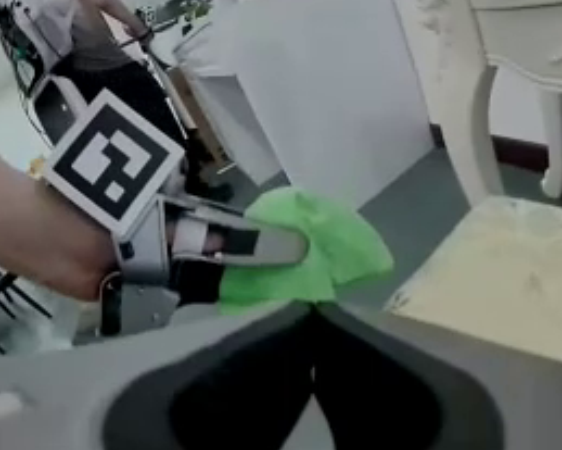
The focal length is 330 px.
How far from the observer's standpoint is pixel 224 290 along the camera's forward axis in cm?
26.7

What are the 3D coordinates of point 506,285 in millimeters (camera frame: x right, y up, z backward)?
(190, -61, -252)

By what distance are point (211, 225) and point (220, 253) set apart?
21 millimetres

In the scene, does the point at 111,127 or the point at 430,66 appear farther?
the point at 430,66

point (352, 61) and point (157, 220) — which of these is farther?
point (352, 61)

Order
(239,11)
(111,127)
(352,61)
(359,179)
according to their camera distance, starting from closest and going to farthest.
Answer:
(111,127) → (239,11) → (352,61) → (359,179)

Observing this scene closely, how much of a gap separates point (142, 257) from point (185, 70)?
1.63 meters

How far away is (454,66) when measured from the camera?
38.1 centimetres

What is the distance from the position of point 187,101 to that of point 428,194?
59.49 inches

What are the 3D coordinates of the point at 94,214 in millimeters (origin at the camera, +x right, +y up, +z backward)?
(-109, 3, -183)

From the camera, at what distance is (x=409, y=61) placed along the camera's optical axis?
1032 millimetres

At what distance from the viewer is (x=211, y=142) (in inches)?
79.82

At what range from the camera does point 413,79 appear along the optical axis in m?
1.07

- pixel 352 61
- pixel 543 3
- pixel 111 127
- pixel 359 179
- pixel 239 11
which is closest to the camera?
pixel 111 127

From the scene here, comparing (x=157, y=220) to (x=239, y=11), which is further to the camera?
(x=239, y=11)

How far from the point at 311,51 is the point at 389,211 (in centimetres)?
60.5

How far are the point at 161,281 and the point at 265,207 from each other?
0.11 metres

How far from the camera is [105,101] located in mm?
180

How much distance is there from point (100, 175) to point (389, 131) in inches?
43.75

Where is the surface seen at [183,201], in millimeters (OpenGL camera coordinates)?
(-64, 14, -213)

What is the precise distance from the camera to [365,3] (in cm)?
87.6

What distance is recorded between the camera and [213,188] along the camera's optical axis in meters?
1.95

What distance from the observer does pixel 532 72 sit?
0.28 m
